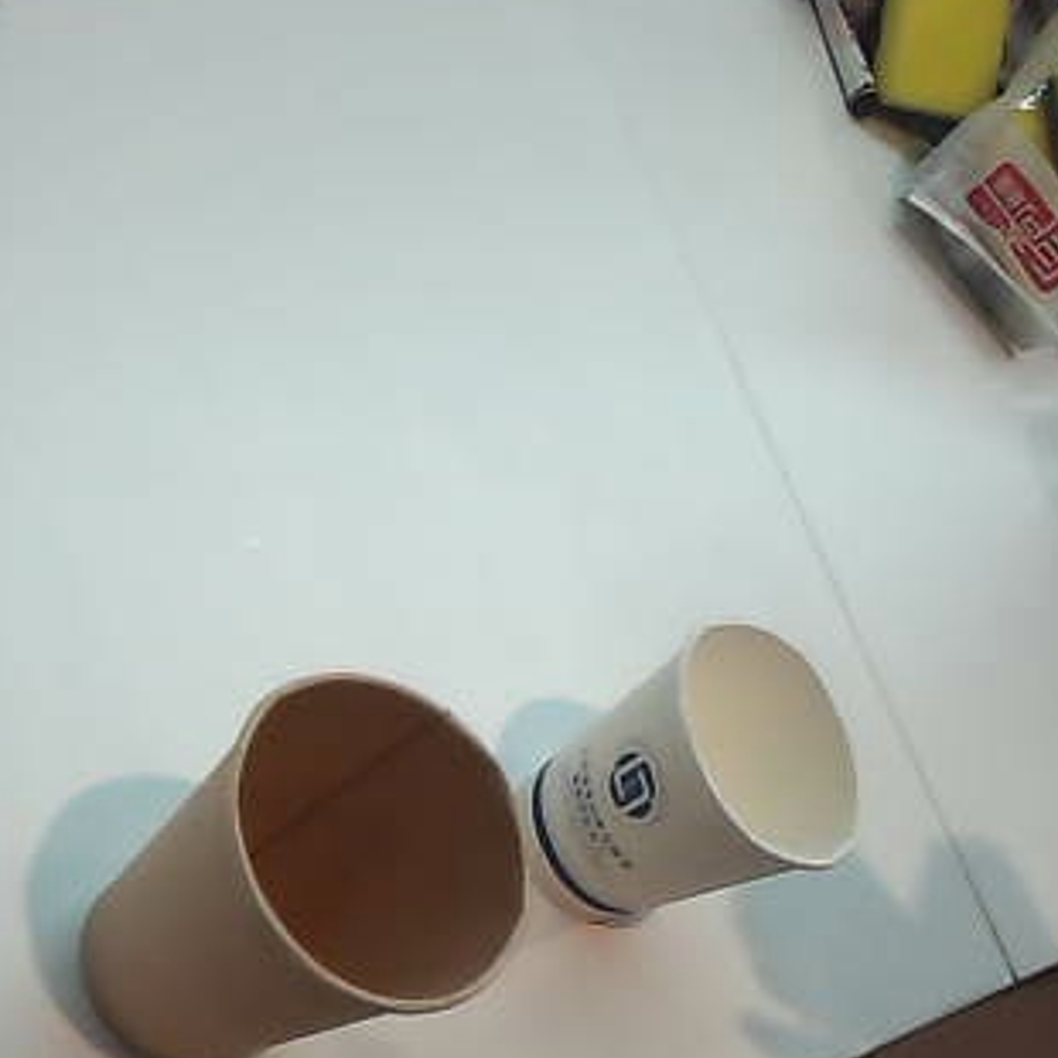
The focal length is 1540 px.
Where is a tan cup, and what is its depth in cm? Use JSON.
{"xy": [315, 868], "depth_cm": 38.0}
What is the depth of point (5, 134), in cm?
46.6
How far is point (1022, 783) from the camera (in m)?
0.669
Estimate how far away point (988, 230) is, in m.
0.821
